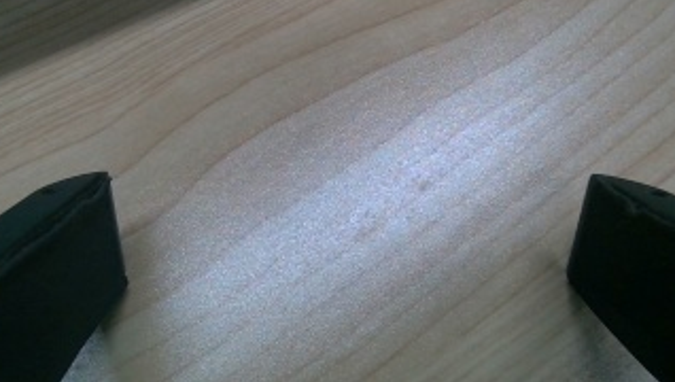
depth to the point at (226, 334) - 3.7 in.
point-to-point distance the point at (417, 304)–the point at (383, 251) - 0.5 in.
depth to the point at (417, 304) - 3.9 in.
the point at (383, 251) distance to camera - 4.0 in.
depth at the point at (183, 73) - 4.6 in.
